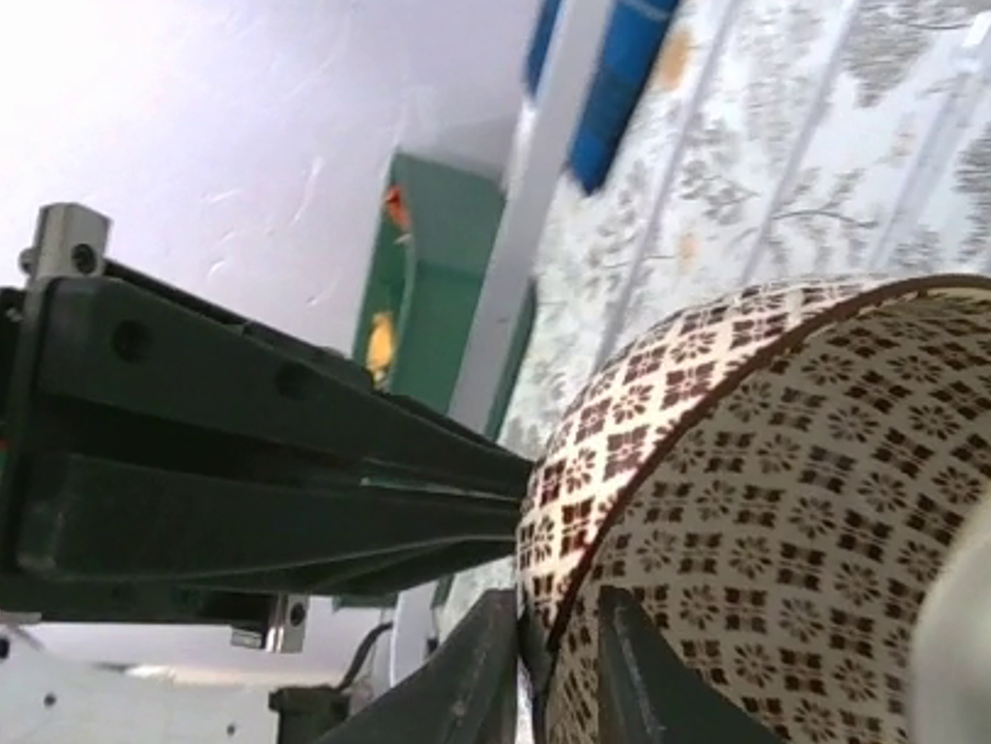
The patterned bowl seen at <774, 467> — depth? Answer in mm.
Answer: approx. 194mm
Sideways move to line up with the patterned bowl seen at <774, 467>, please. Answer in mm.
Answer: right by 43mm
